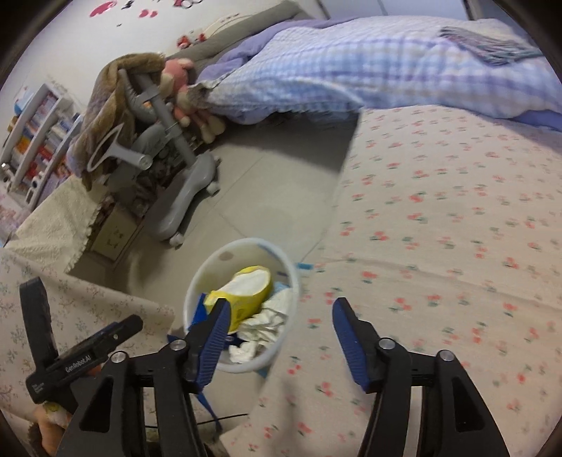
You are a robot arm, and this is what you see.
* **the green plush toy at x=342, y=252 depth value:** no green plush toy visible
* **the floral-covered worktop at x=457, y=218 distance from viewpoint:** 168 millimetres
